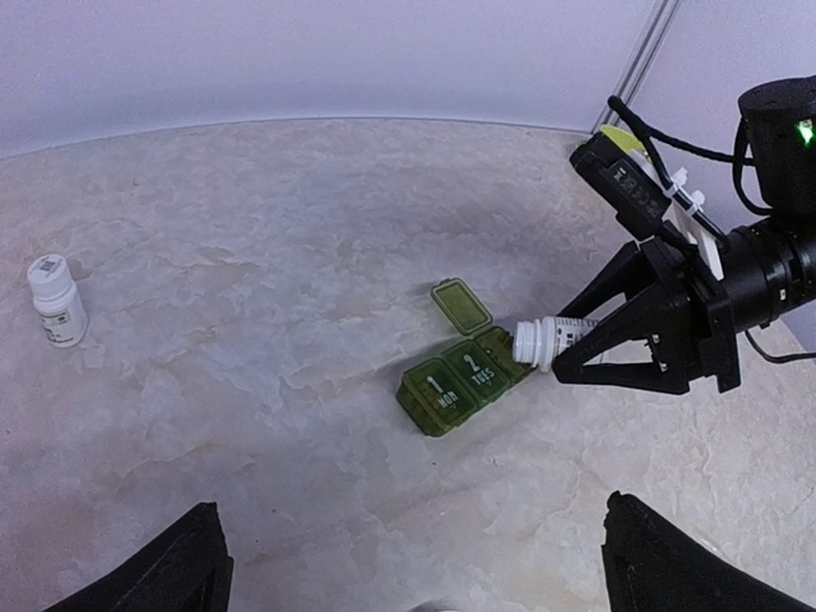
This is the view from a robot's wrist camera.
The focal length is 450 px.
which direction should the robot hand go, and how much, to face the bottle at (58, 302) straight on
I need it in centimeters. left by 19.5 cm, up by 0.3 cm
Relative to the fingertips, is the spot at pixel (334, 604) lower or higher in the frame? lower
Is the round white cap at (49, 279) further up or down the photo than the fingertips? up
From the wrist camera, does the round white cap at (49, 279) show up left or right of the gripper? left
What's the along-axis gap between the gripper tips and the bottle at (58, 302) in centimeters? 11.5 cm
